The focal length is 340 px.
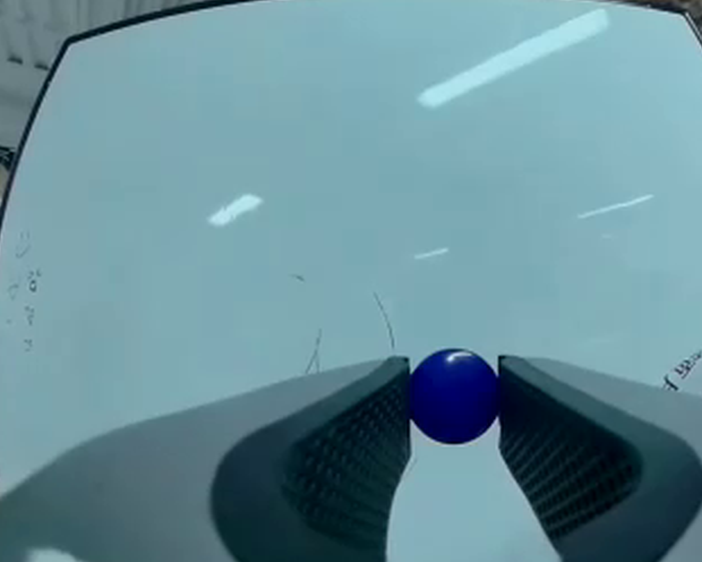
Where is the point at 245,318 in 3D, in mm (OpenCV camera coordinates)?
(-103, 38, 352)

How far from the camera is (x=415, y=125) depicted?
0.345 metres

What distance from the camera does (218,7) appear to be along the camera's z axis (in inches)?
16.49

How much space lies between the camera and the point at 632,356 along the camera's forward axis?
28.1 centimetres

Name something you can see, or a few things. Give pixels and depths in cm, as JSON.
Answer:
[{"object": "blue magnet", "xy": [454, 393], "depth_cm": 11.1}]

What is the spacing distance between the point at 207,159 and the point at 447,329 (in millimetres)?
320

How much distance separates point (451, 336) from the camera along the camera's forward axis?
316 mm

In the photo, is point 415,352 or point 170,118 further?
point 170,118

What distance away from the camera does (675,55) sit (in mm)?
287

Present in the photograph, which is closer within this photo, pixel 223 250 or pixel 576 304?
pixel 576 304

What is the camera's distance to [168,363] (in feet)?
1.184

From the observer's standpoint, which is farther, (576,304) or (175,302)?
(175,302)

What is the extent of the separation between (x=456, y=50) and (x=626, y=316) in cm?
37.8

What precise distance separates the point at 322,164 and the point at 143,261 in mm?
228

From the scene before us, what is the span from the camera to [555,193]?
310 millimetres

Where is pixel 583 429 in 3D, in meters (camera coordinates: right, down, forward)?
(0.049, 0.037, 0.066)

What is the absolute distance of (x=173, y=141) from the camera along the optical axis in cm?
39.4

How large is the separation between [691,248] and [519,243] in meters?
0.226
